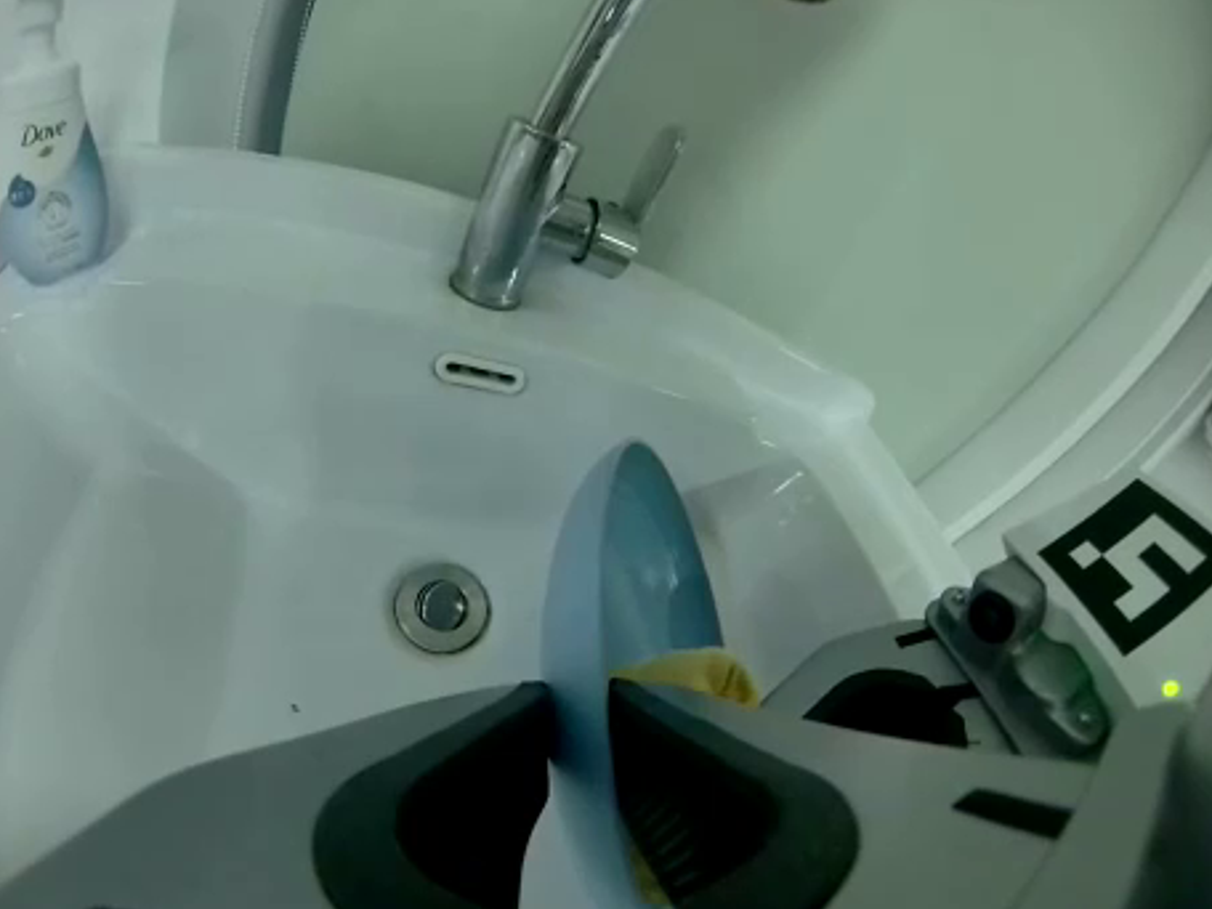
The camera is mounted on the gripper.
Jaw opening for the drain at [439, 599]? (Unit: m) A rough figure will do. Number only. 0.06
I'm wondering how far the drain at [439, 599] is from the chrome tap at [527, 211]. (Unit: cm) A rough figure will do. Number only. 24
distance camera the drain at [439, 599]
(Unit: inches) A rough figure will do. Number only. 10
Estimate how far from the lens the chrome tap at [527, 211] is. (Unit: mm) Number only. 198
